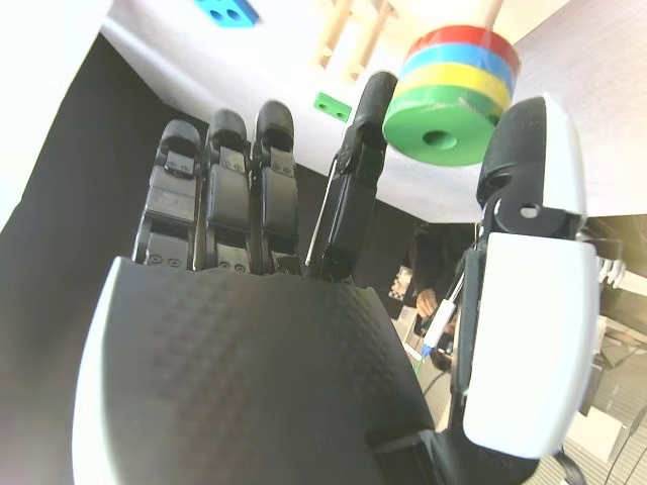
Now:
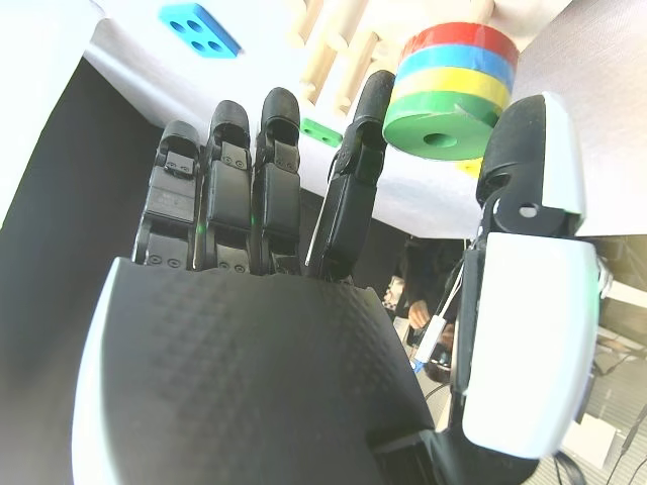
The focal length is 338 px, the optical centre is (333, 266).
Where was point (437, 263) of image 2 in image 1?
[446, 251]
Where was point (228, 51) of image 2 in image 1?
[247, 19]
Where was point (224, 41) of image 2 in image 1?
[243, 9]
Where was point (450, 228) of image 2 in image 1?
[461, 212]
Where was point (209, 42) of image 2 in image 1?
[228, 11]
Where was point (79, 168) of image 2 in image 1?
[94, 145]
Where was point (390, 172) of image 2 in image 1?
hidden
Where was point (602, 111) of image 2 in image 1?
[623, 76]
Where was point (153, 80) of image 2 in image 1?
[168, 55]
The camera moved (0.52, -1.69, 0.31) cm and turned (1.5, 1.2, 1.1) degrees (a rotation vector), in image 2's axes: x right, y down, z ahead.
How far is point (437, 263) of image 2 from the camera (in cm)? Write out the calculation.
Match in image 1: (446, 251)
Lens distortion: small
With the camera's turn undone = (446, 251) rotated by (-1.5, -1.2, -1.1) degrees = (438, 258)
Shift in y = 258 - 263 = -5 px, too small to triangulate
Depth by eye: about 163.6 cm
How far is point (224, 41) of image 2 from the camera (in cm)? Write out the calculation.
Match in image 1: (243, 9)
Lens distortion: too large to triangulate
Depth by eye: about 25.5 cm
